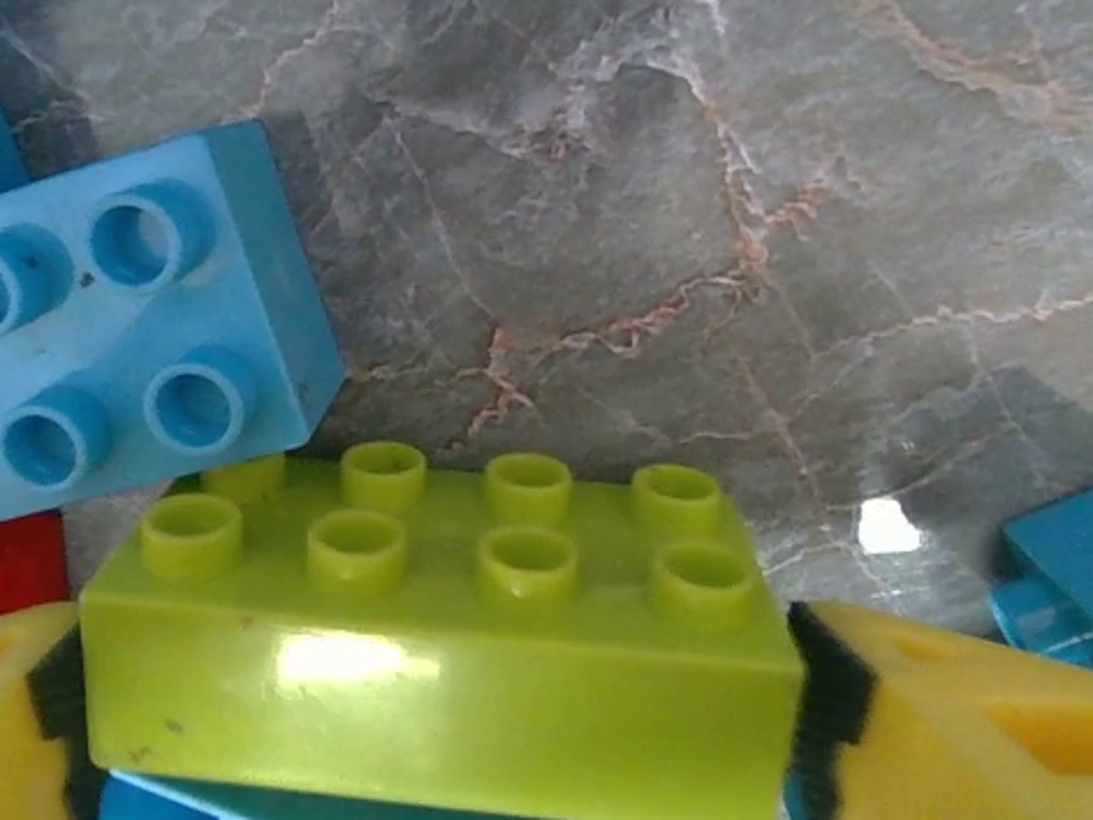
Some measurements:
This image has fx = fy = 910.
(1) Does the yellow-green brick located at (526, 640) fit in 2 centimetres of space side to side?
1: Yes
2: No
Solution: 2
